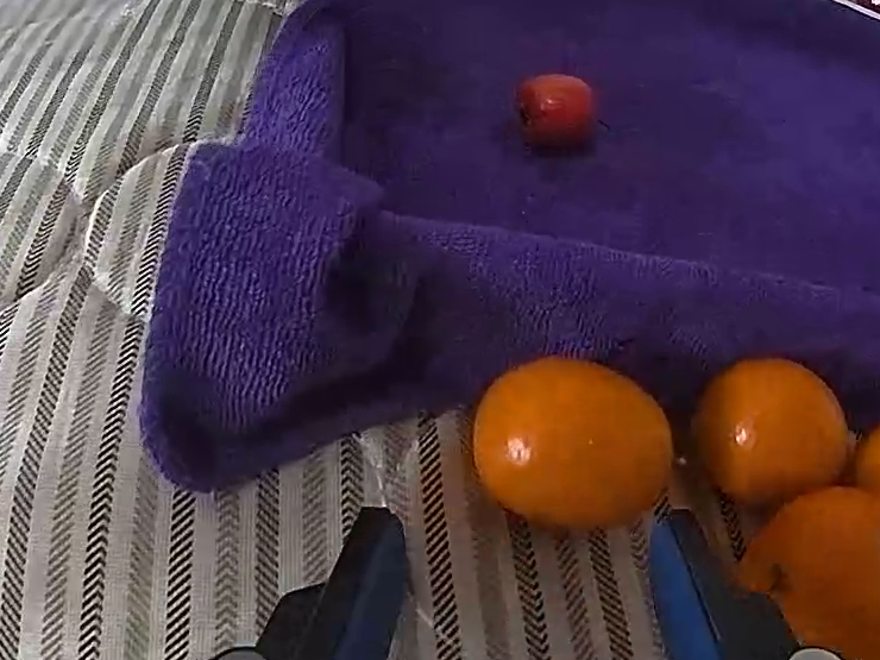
How far is the purple towel near (363, 261) away from the small red fruit near (554, 105) in centimetres? Format: JSON
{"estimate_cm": 9.7}

To grasp the small red fruit near (554, 105), what opening width is needed in centimetres? Format: JSON
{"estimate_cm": 2.1}

What's the actual width across the smooth oval orange fruit near (569, 438) in centimetres? Format: JSON
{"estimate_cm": 3.6}

Which one is closer up, the small red fruit near (554, 105) or the smooth oval orange fruit near (569, 438)? Format: JSON
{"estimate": "smooth oval orange fruit"}

Find the distance between the smooth oval orange fruit near (569, 438) and the tangerine near (766, 427). Give it in centimetres. Format: JSON
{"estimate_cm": 4.2}

